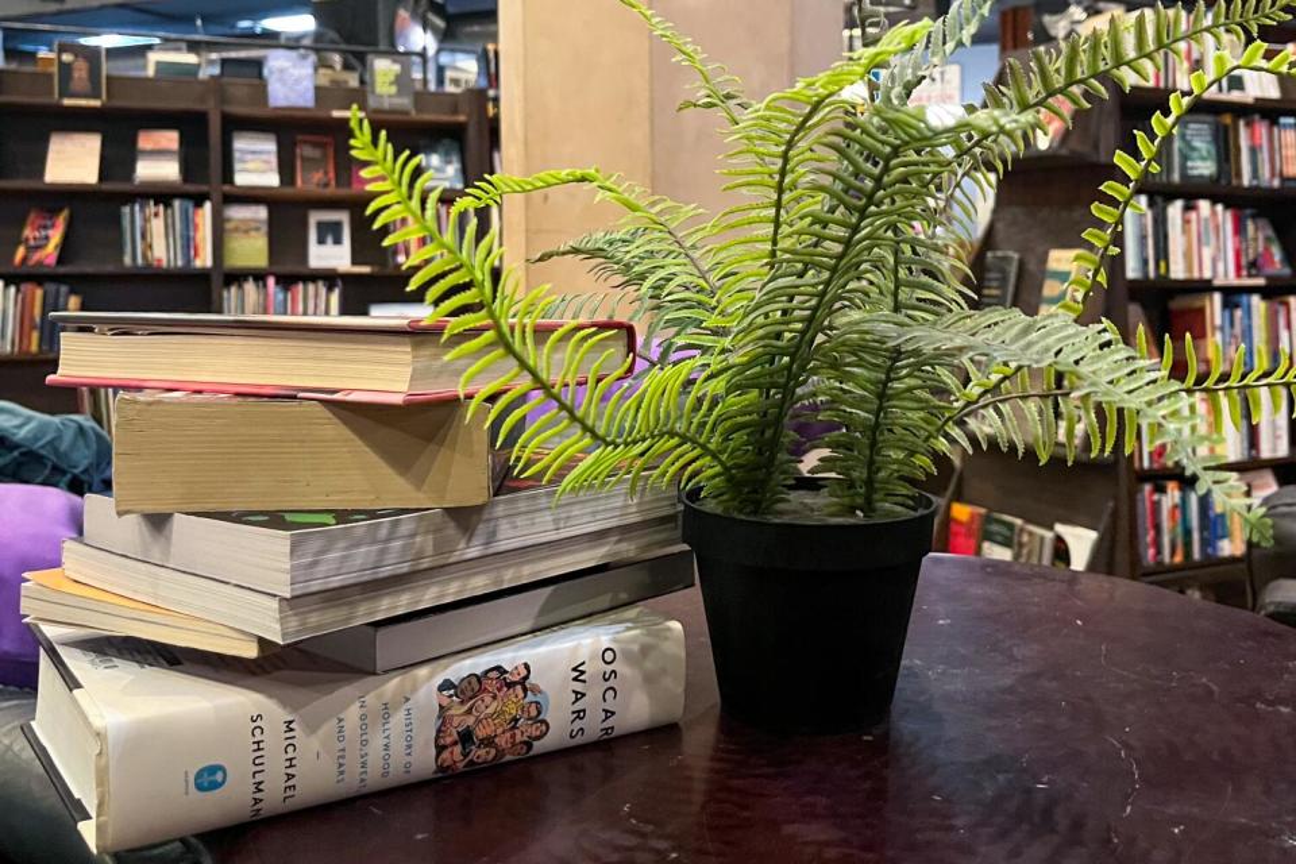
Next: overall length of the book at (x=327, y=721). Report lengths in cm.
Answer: 24.4 cm
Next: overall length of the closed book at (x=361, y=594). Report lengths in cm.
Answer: 23.3 cm
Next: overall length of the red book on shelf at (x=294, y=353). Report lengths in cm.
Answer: 22.2 cm
